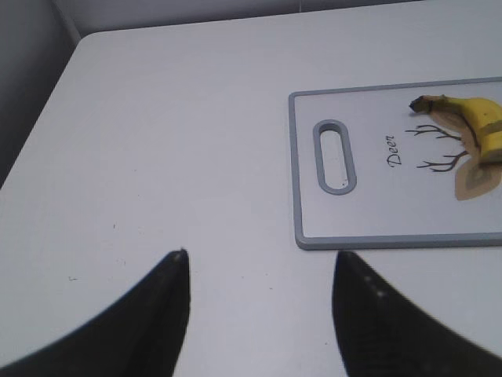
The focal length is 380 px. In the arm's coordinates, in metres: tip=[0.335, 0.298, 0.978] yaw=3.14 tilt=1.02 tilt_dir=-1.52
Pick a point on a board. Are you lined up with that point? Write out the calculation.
Board: at (376, 236)
Where the gripper would land if lowered straight down: below the picture
Offset right in the picture: about 0.096 m
Offset up in the picture: about 0.130 m
Picture right, in the arm's axes = (cos(yaw), sin(yaw)) = (cos(3.14), sin(3.14)) = (-1.000, 0.002)
Picture up, in the arm's axes = (-sin(yaw), cos(yaw)) = (-0.002, -1.000)
Move = offset right * picture right + offset up * picture up = 0.096 * (-1.000, 0.002) + 0.130 * (-0.002, -1.000) = (-0.096, -0.130) m
New position = tip + move = (0.335, 0.298) + (-0.096, -0.130) = (0.239, 0.168) m
Length of the move = sqrt((-0.096)^2 + (-0.130)^2) = 0.162 m
Lined up (within 0.02 m)? 0.162 >= 0.02, so no
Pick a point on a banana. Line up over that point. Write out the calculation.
Banana: at (474, 121)
Where the gripper would land if lowered straight down: below the picture
Offset right in the picture: about 0.219 m
Offset up in the picture: about 0.256 m
Picture right, in the arm's axes = (cos(yaw), sin(yaw)) = (cos(3.14), sin(3.14)) = (-1.000, 0.002)
Picture up, in the arm's axes = (-sin(yaw), cos(yaw)) = (-0.002, -1.000)
Move = offset right * picture right + offset up * picture up = 0.219 * (-1.000, 0.002) + 0.256 * (-0.002, -1.000) = (-0.220, -0.256) m
New position = tip + move = (0.335, 0.298) + (-0.220, -0.256) = (0.115, 0.042) m
Length of the move = sqrt((-0.220)^2 + (-0.256)^2) = 0.338 m
Lined up already (within 0.02 m)? 0.338 >= 0.02, so no
